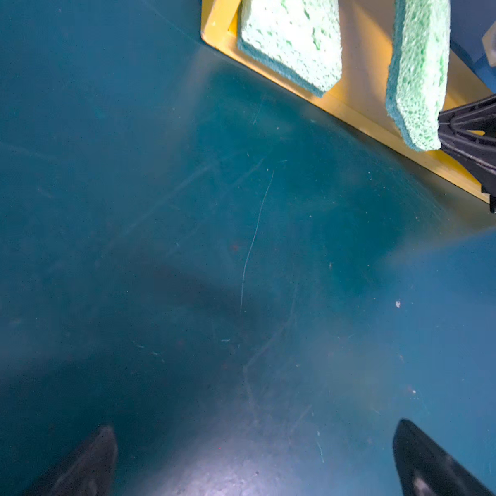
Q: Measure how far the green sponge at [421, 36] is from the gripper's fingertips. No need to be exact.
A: 21 cm
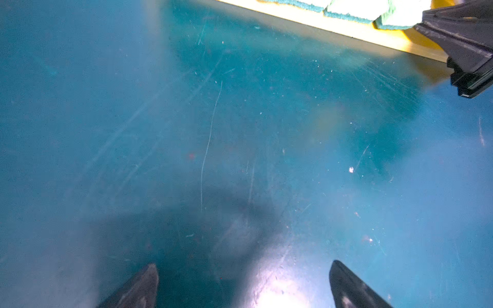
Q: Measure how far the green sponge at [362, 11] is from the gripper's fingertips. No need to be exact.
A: 23 cm
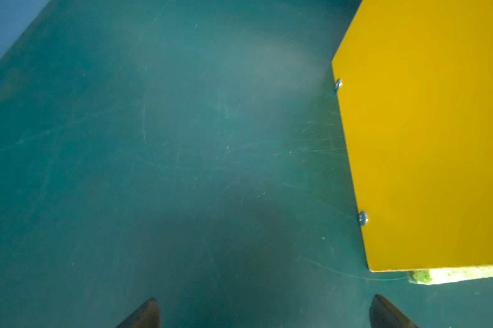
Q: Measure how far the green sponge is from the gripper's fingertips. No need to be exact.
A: 15 cm
